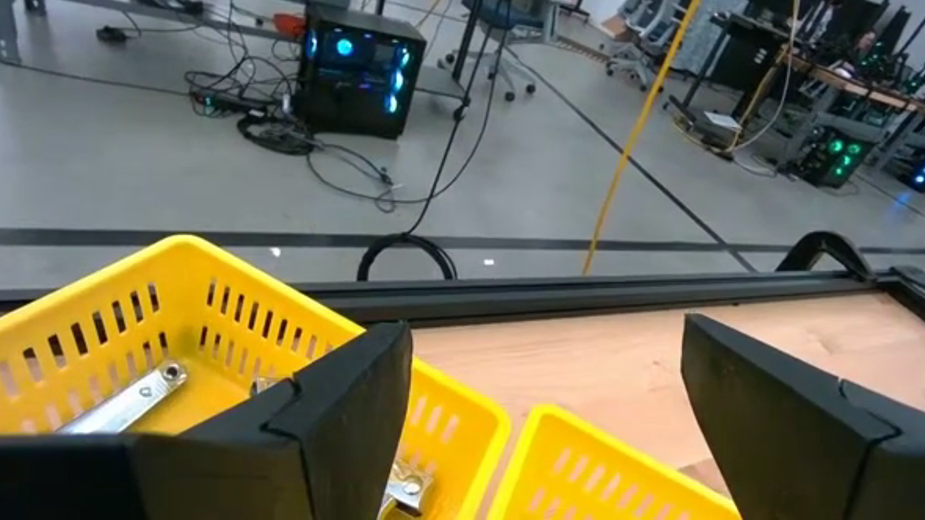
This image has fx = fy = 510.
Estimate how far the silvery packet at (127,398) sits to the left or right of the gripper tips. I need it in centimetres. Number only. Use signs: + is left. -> 15.3
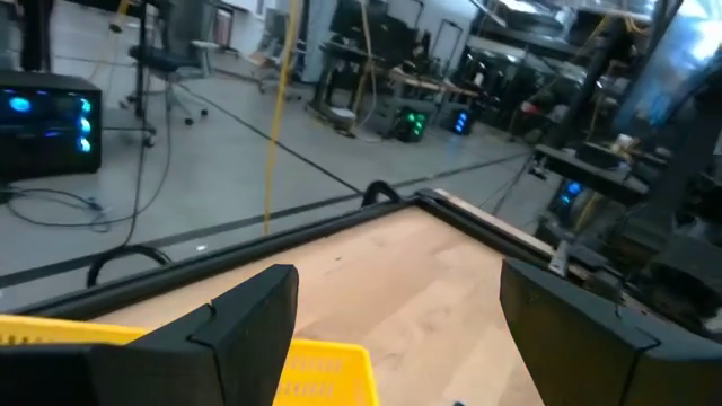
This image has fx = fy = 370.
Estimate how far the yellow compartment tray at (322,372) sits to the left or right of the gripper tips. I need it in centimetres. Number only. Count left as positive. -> 4.4
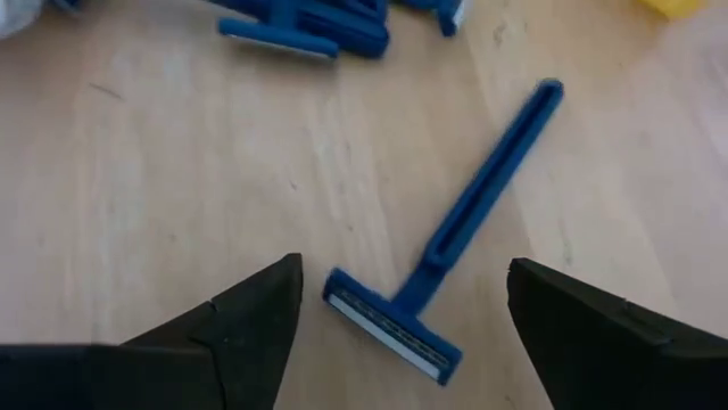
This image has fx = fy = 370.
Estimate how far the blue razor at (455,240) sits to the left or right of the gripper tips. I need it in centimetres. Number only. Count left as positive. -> -1.7
